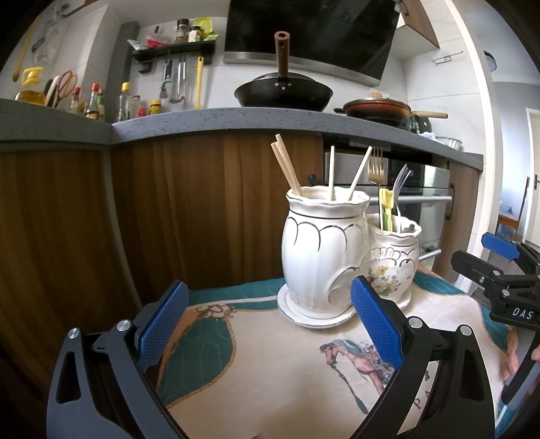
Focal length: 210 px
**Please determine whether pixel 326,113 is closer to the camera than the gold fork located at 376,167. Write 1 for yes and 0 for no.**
0

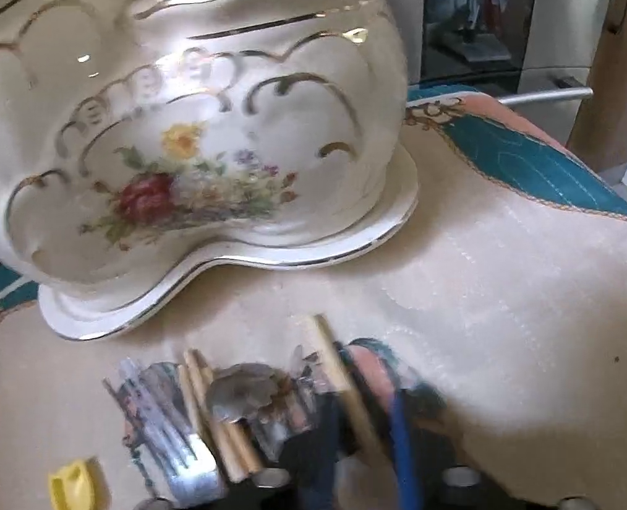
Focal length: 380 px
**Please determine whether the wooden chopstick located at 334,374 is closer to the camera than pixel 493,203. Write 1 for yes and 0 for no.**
1

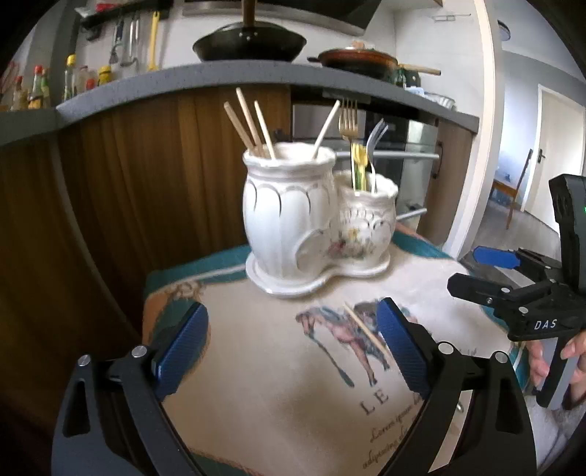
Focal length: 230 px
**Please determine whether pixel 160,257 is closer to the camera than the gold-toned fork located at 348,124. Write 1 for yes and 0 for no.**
0

